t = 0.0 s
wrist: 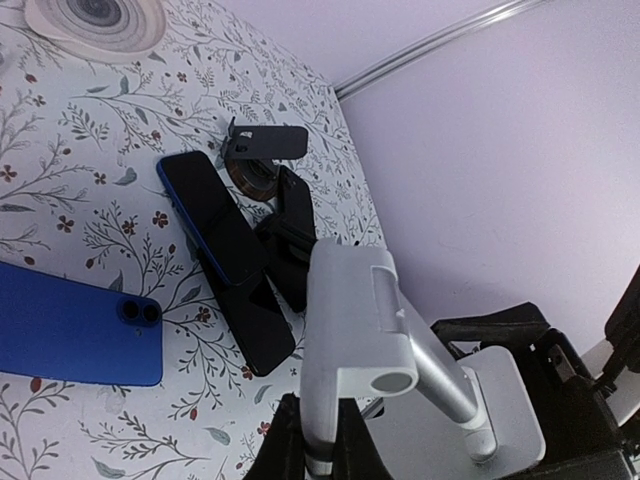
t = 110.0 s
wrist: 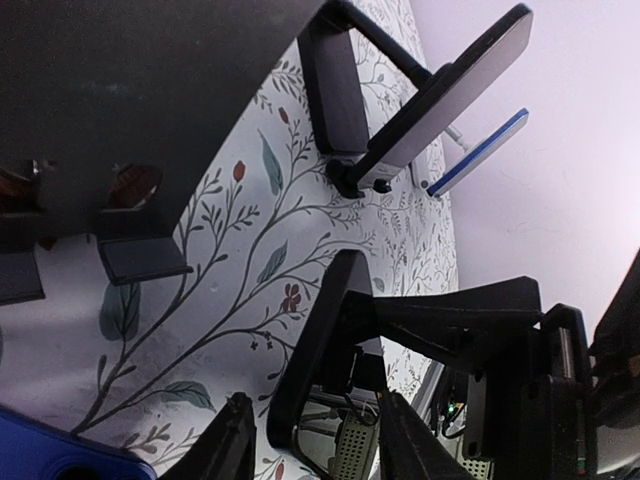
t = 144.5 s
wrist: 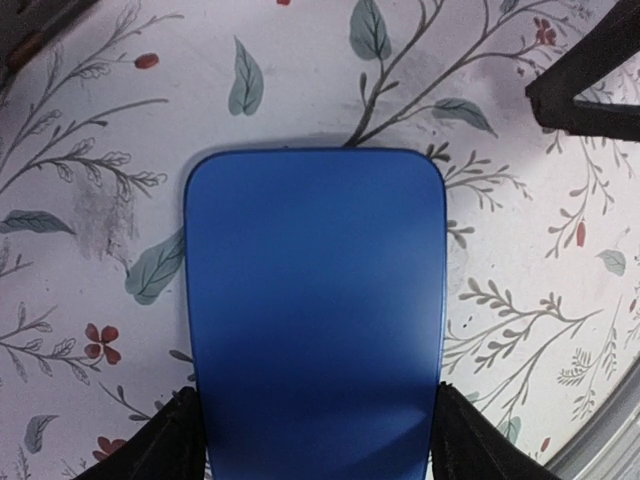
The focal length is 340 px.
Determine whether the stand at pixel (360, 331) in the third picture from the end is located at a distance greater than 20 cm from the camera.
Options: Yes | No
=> No
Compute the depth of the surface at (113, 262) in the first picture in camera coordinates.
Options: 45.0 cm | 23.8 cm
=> 23.8 cm
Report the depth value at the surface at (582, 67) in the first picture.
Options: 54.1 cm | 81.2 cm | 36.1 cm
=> 54.1 cm
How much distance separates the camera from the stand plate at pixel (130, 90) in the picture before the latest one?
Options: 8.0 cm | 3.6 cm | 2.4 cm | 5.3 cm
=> 5.3 cm
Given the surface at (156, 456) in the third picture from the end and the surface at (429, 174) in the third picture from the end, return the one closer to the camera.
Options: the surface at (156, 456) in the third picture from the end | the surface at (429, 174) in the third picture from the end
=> the surface at (156, 456) in the third picture from the end
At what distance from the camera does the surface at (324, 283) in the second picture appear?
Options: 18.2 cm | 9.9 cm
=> 9.9 cm
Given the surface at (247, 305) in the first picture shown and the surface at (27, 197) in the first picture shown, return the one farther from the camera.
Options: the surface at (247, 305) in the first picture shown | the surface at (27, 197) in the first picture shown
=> the surface at (247, 305) in the first picture shown
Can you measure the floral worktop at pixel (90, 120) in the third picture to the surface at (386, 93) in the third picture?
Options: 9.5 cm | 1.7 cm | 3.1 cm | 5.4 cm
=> 9.5 cm
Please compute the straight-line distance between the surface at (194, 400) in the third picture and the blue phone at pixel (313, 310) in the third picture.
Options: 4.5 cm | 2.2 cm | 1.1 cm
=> 4.5 cm
